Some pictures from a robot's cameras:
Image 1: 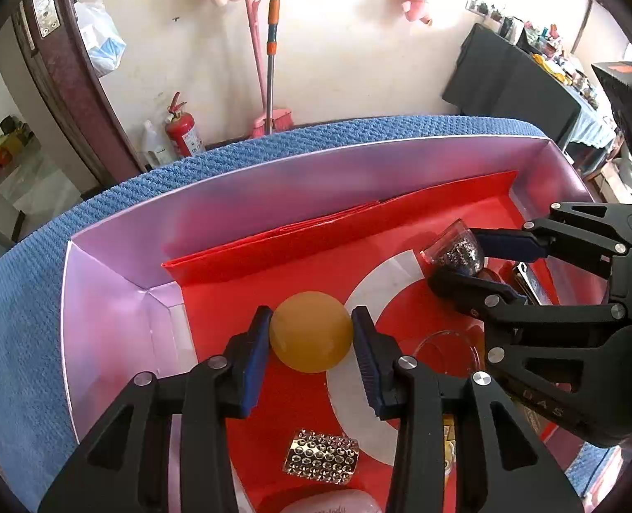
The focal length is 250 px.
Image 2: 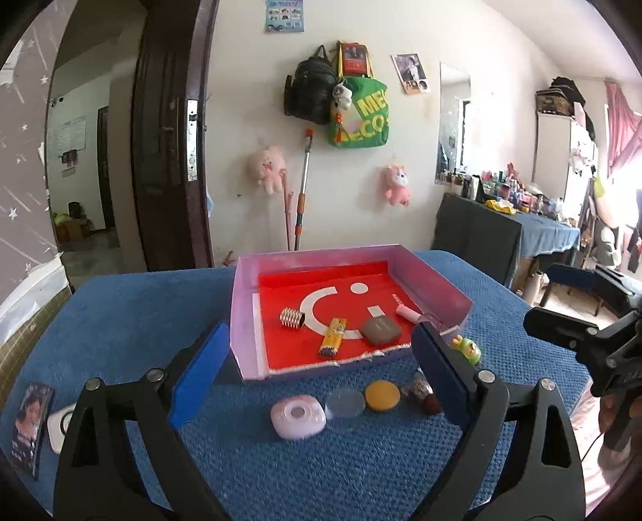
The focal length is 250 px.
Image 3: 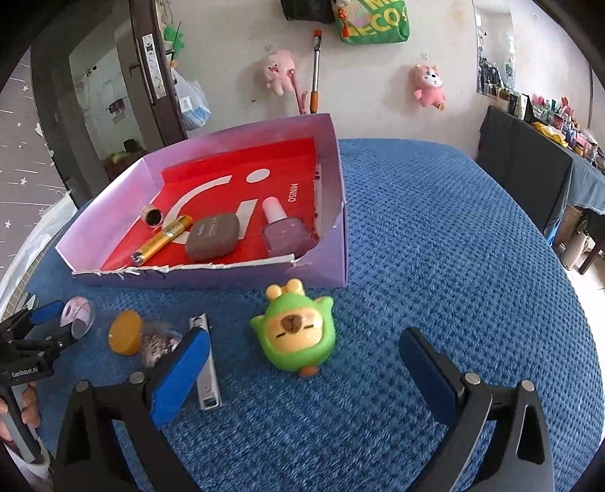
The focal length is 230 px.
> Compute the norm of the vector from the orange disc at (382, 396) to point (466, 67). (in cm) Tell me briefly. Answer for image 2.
Around 201.7 centimeters.
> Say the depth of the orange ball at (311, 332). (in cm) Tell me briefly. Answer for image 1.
10.8 centimeters from the camera.
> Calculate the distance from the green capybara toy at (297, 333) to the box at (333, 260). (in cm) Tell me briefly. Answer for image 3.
Somewhere around 5.0 centimeters.
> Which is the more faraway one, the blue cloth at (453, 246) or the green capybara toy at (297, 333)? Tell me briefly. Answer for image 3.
The blue cloth is the more distant one.
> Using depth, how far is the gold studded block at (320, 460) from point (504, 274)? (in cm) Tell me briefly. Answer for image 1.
Estimated: 16.1 centimeters.
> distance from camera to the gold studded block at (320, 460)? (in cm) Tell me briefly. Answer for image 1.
The camera is 8.2 centimeters from the gold studded block at (320, 460).
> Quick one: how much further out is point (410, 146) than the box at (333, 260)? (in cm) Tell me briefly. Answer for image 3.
18.9 centimeters more distance.
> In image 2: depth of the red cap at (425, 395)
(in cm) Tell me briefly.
Approximately 21.7 centimeters.
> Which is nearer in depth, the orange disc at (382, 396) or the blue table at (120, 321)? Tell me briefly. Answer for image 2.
The orange disc, I think.
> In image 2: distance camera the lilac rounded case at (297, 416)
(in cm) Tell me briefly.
19.6 centimeters from the camera.
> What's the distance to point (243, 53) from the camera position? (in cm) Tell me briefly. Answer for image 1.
Looks like 69.8 centimeters.
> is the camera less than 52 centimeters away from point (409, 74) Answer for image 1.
no
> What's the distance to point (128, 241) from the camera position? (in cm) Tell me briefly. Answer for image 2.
116.9 centimeters from the camera.
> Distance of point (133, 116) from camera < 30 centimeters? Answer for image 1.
no
